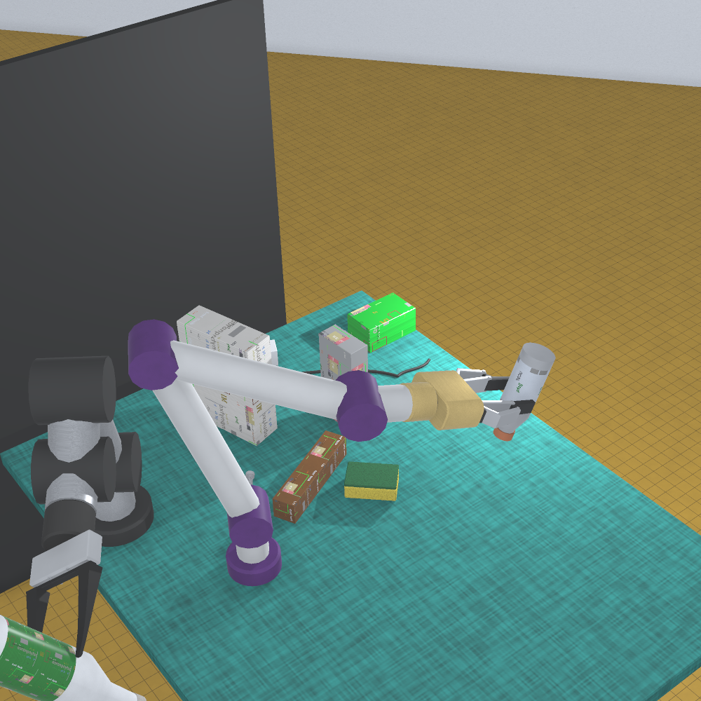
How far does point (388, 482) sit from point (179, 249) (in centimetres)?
83.6

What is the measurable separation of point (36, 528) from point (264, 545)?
103.4 cm

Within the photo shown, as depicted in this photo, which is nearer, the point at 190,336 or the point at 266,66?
the point at 190,336

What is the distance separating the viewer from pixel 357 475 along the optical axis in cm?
191.2

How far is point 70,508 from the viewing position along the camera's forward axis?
1.578 metres

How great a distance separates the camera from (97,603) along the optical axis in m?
2.602

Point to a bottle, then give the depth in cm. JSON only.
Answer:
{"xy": [526, 382], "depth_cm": 163.6}

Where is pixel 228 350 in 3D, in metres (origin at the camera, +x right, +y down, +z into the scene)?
(-0.203, -0.001, 1.925)

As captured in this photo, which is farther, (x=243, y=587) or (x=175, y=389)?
(x=243, y=587)

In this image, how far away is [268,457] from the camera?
6.564 ft

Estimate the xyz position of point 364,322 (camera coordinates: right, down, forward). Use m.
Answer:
(0.026, -0.055, 2.215)

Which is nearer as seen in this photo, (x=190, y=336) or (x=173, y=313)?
(x=190, y=336)

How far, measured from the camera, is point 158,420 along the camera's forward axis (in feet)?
6.840

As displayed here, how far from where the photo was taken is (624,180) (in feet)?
13.351

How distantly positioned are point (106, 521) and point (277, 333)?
0.597m

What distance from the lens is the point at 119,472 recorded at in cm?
176.5

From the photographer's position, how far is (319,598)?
1748mm

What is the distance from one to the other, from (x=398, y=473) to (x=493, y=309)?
161.1 cm
